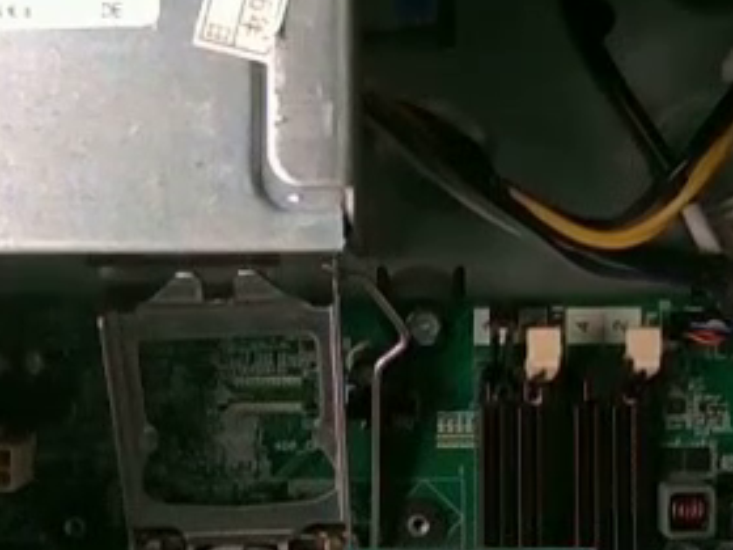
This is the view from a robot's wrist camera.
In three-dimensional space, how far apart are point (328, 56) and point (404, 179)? 15 centimetres.
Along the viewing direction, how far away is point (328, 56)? 9 centimetres.
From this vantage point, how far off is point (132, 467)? 22 centimetres.
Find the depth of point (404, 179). 24 centimetres.
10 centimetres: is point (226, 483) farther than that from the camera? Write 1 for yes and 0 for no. 1
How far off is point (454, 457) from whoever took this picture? 23 centimetres.
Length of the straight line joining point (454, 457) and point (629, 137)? 8 centimetres.
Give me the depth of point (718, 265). 22 centimetres.
